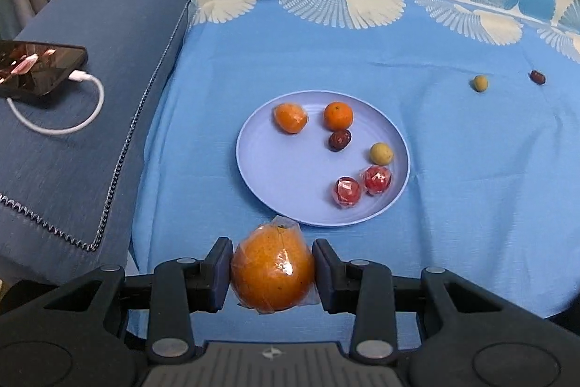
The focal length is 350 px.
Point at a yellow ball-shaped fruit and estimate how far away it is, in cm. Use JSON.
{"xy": [382, 154], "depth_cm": 38.8}
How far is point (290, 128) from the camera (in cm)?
41.9
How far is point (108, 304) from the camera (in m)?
0.072
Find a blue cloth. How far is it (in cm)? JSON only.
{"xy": [511, 167], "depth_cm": 39.2}
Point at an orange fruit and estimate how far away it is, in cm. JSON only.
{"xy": [337, 114], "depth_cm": 42.0}
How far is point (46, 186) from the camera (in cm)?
24.2
